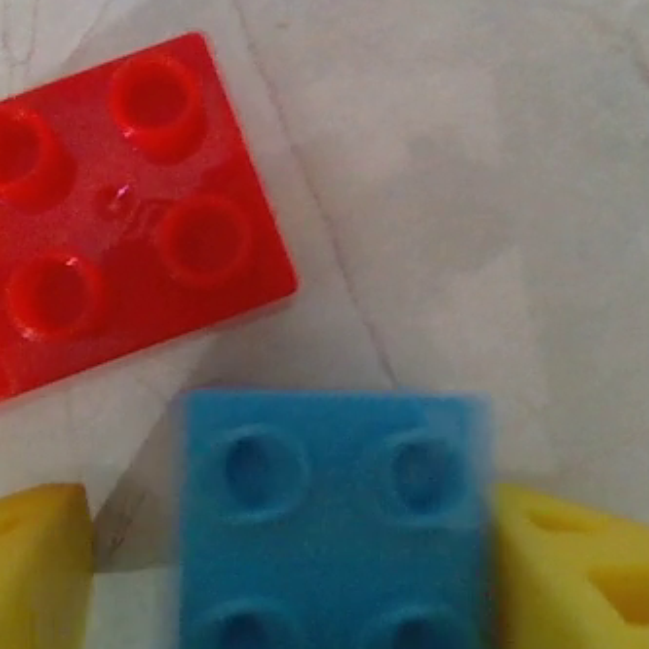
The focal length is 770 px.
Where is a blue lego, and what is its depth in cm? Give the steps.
Location: (336, 517)
Edges: (180, 545), (488, 545)
Size in the image = 488 - 180 = 308 px
Real size ≈ 3.0 cm
Depth = focal length · real size / size in the image = 770 · 3.0 / 308 = 7.5 cm
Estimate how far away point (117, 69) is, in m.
0.084
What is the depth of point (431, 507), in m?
0.074
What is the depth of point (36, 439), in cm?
9.7
